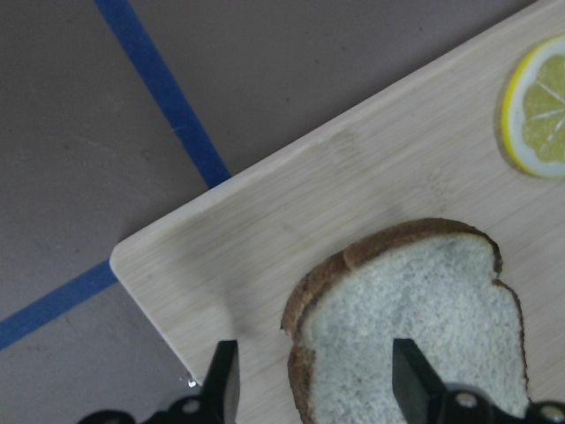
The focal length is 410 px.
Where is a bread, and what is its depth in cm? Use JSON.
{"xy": [418, 280], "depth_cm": 16.2}
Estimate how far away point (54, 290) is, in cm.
15.6
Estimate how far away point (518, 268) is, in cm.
18.9
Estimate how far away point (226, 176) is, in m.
0.160
